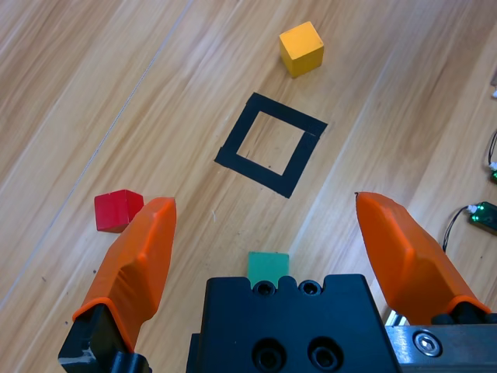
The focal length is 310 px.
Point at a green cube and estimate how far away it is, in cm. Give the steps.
Pixel: (268, 266)
Edges: (247, 269), (288, 269)
Apparent span = 288 - 247 = 41 px
Actual span ~ 4.0 cm
Distance = focal length * actual span / apparent span = 310 * 4.0 / 41 = 30.2 cm
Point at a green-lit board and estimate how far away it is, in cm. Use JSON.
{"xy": [485, 218], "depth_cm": 30.2}
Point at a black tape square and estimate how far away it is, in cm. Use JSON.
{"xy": [237, 130], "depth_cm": 38.1}
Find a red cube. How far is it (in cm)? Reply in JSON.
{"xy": [117, 210], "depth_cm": 33.9}
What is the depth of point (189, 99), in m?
0.40
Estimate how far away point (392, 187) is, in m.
0.34
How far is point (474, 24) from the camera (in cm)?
36.2
